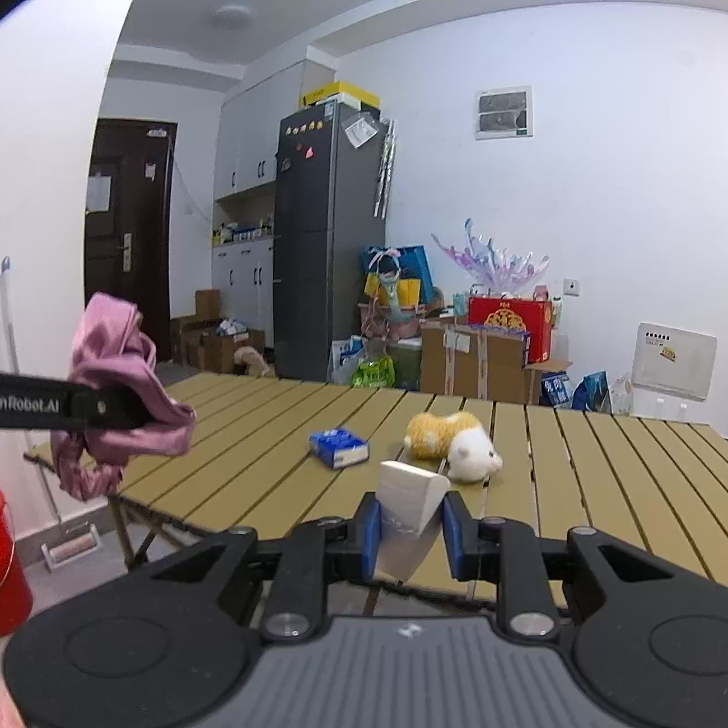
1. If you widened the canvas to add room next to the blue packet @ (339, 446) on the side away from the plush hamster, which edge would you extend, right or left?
left
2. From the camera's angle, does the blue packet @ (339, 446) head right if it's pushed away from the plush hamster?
no
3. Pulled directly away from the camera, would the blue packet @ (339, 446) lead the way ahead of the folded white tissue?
yes
